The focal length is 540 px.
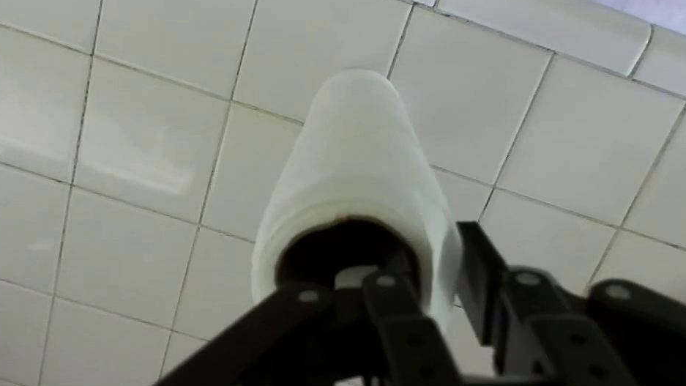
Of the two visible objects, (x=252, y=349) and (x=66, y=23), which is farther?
(x=66, y=23)

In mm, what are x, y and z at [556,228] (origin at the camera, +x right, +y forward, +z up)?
(177, 449, -29)

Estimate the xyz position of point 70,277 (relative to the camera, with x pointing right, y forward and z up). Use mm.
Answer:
(-249, 487, -78)

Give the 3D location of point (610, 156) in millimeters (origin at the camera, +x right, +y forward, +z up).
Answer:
(210, 427, 29)

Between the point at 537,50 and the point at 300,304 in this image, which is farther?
the point at 537,50

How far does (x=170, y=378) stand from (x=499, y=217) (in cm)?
38.8

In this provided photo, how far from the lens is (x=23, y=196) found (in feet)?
1.513

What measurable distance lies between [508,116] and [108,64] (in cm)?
31.5

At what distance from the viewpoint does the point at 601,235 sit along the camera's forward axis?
0.449 metres

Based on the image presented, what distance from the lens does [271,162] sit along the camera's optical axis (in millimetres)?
441

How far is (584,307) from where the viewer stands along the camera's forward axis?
12.4cm

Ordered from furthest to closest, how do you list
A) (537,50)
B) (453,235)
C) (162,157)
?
(162,157) → (537,50) → (453,235)

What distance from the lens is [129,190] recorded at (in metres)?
0.455

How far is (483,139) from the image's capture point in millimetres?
426

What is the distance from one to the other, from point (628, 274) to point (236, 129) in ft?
1.148

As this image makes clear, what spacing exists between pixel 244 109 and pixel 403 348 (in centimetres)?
35.5

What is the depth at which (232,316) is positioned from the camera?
0.494m

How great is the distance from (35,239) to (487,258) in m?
0.457

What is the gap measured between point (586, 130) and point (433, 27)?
14.4 centimetres

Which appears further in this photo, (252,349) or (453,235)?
(453,235)

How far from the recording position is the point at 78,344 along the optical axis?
0.513 m

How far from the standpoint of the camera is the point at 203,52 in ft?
1.354

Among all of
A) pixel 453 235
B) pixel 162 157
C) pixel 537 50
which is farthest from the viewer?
pixel 162 157
